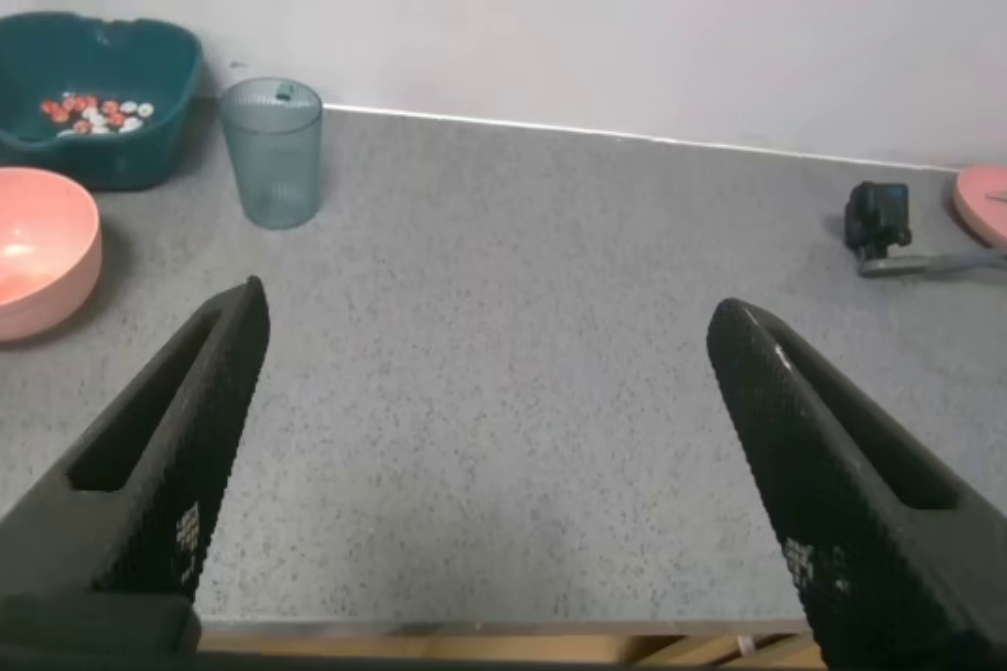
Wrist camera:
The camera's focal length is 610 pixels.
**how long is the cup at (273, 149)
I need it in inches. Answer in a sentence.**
The overall length of the cup at (273, 149) works out to 5.2 inches.

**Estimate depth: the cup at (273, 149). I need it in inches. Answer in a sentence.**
The cup at (273, 149) appears at a camera distance of 19.4 inches.

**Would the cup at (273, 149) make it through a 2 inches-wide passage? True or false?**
False.

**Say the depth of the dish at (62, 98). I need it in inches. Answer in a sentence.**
The dish at (62, 98) sits 24.8 inches from the camera.

